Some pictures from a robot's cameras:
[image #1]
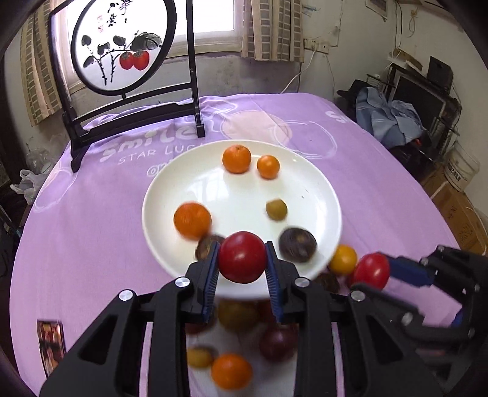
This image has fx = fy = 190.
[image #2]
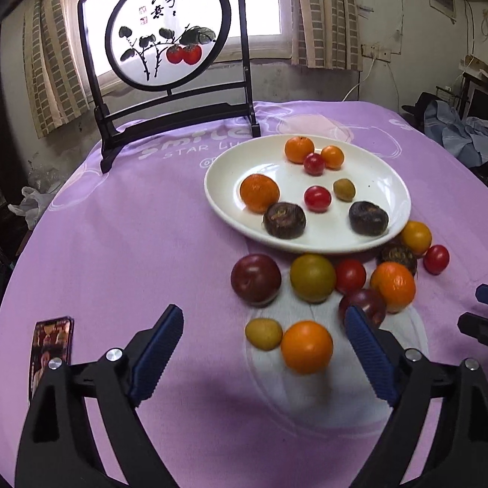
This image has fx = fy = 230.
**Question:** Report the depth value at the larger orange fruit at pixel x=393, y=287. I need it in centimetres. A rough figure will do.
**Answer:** 16 cm

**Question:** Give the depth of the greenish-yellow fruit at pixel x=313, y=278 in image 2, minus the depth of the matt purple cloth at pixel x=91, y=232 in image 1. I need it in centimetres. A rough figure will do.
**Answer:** -4 cm

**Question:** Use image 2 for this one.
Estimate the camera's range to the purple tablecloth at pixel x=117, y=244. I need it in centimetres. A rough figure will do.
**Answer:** 25 cm

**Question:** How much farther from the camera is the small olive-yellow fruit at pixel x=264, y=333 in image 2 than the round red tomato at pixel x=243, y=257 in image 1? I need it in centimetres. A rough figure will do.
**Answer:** 5 cm

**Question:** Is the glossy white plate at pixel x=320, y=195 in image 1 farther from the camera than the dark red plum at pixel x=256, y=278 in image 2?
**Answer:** Yes

